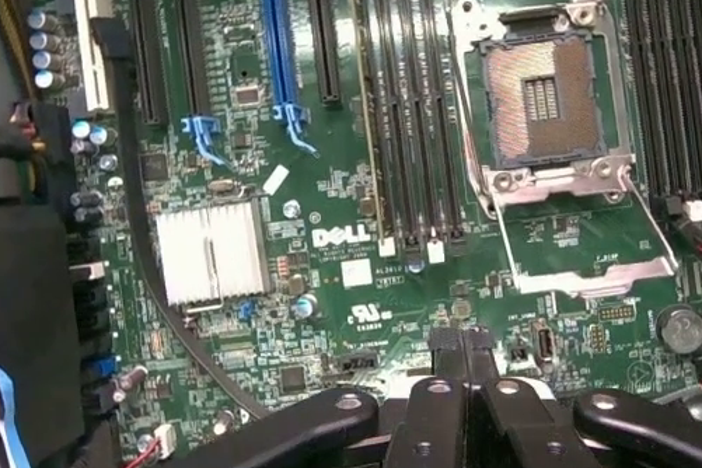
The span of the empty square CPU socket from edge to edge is 4.9 centimeters.
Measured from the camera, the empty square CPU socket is 25.3 centimeters away.
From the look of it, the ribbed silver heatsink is 24.4 centimeters from the camera.
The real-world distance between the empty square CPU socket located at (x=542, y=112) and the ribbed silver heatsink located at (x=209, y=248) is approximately 16.2 centimeters.
